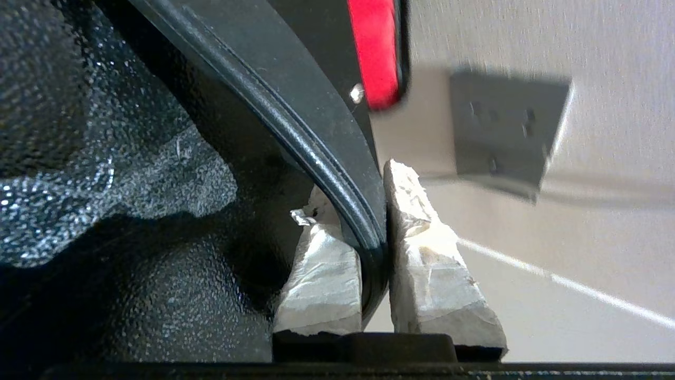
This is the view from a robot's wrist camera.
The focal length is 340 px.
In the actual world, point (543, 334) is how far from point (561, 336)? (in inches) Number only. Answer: 1.0
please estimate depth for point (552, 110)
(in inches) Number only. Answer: 10.1
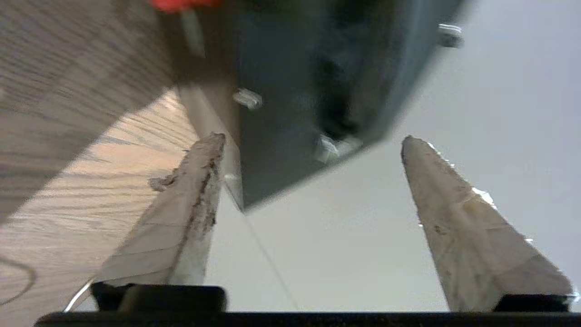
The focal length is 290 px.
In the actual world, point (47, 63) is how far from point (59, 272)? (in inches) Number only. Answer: 14.1
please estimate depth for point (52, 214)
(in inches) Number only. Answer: 13.1
